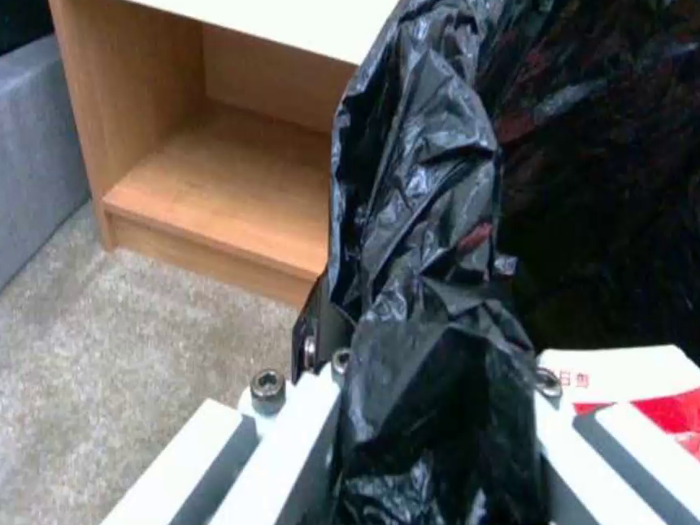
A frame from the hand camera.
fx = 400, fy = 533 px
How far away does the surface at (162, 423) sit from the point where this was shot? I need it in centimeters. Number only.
42.8
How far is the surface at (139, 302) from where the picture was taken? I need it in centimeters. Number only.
51.9
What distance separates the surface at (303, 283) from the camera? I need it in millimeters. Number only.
536
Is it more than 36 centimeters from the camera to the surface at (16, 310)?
yes
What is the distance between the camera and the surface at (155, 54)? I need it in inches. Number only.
22.7
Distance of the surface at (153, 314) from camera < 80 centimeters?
yes
